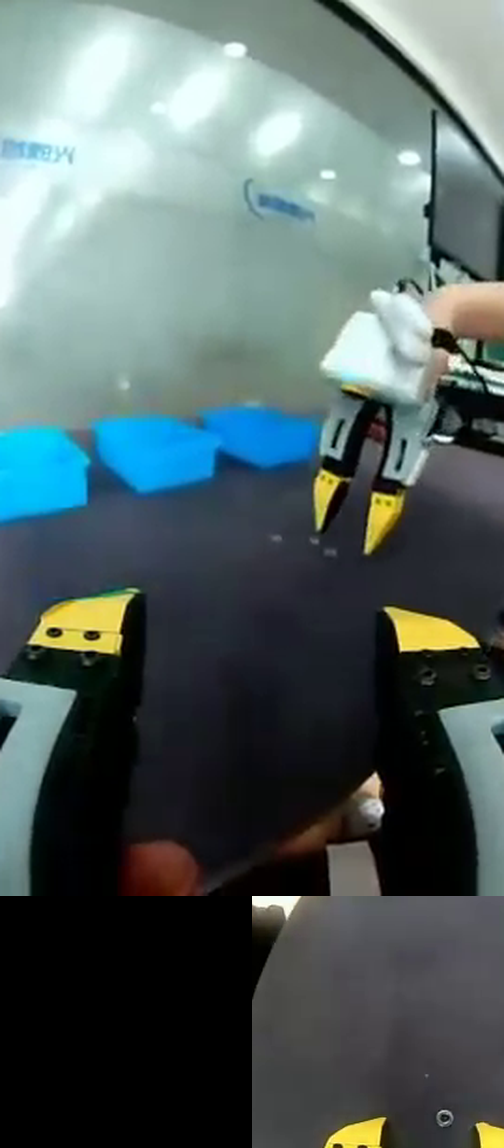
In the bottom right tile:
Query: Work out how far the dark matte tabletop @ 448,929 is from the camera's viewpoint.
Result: 16.3 cm.
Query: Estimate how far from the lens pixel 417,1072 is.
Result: 14.3 cm.
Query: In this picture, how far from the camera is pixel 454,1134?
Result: 13.1 cm.
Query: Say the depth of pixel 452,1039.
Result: 14.4 cm.
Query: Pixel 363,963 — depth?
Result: 16.6 cm.
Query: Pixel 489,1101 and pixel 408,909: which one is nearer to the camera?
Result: Pixel 489,1101.
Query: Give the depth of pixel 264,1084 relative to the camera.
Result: 15.7 cm.
